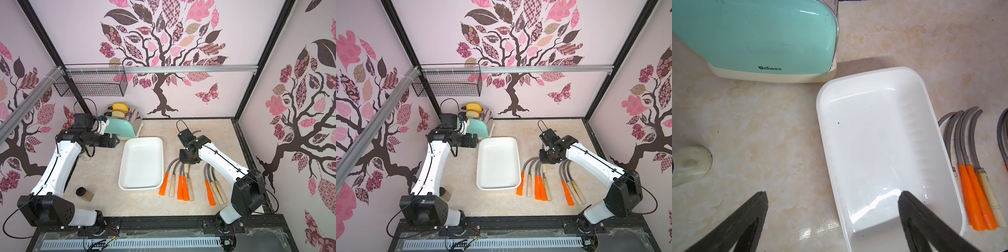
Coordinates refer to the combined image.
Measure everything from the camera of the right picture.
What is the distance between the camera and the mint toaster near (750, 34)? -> About 18.6 cm.
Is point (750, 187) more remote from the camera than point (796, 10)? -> yes
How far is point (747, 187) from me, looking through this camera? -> It's roughly 28.6 cm from the lens.
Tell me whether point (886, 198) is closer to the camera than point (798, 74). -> no
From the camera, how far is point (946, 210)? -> Maybe 32.9 cm.
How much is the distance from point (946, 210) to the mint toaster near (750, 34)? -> 48.1 cm
